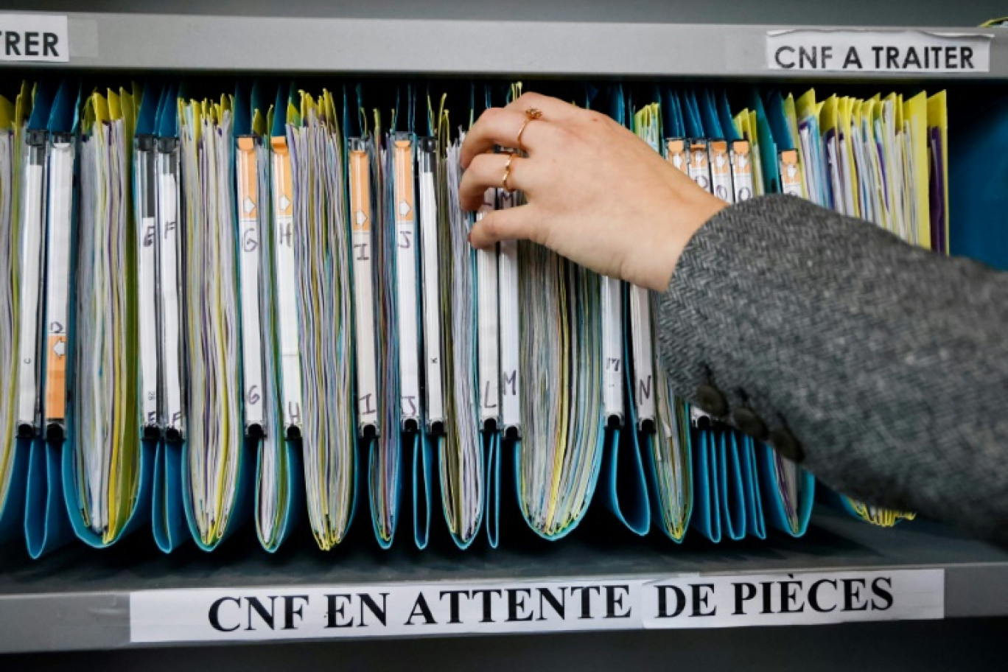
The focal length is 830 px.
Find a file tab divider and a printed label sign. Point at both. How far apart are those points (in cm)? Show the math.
File tab divider: at (363, 287), depth ≈ 47.9 cm
Printed label sign: at (536, 606), depth ≈ 46.5 cm
Offset in the image plane ≈ 20.5 cm
Depth offset = 47.9 - 46.5 = 1.4 cm
Distance = √(offset in the image plane² + depth offset²) = √(20.5² + 1.4²) = 20.5 cm
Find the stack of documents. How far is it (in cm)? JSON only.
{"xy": [317, 312], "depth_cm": 48.1}
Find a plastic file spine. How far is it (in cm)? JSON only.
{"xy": [32, 285], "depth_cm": 46.9}
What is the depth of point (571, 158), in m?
0.448
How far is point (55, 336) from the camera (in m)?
0.473
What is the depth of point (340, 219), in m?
0.489
